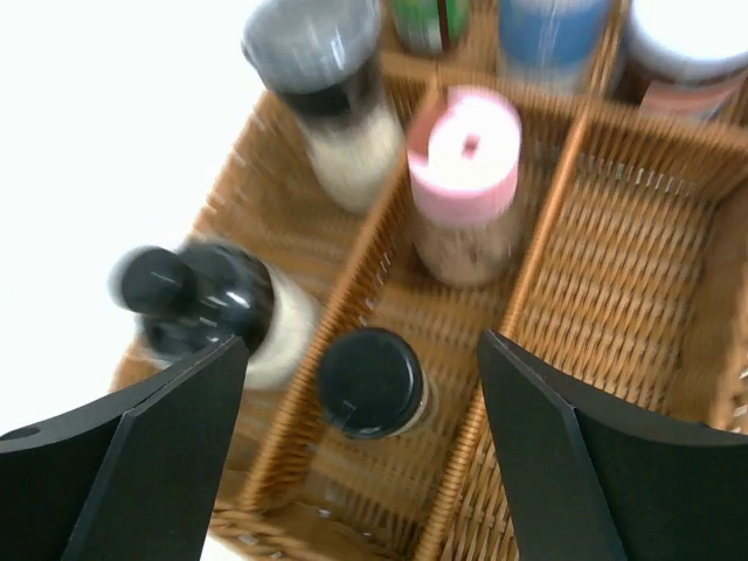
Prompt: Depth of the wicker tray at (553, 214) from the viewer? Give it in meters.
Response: 0.24

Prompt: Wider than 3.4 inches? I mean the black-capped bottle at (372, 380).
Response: no

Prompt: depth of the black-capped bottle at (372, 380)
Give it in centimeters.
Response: 18

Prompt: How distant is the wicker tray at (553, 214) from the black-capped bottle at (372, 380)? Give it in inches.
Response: 5

